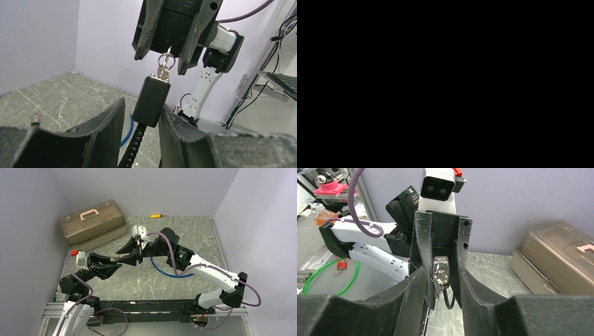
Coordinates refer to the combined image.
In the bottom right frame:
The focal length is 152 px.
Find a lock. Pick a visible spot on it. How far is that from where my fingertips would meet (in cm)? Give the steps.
Where the fingertips would meet: at (442, 270), depth ≈ 14.9 cm
Lock: at (441, 269), depth ≈ 16.6 cm
Ahead = object depth - fingertip depth = 16.6 - 14.9 = 1.7 cm
Right of the fingertips ≈ -0.2 cm
Down from the fingertips ≈ 0.1 cm
Total distance = sqrt(ahead^2 + right^2 + down^2) = sqrt(1.7^2 + (-0.2)^2 + 0.1^2) = 1.7 cm
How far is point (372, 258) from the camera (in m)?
0.456
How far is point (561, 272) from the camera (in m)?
0.464
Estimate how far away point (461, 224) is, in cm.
21.6
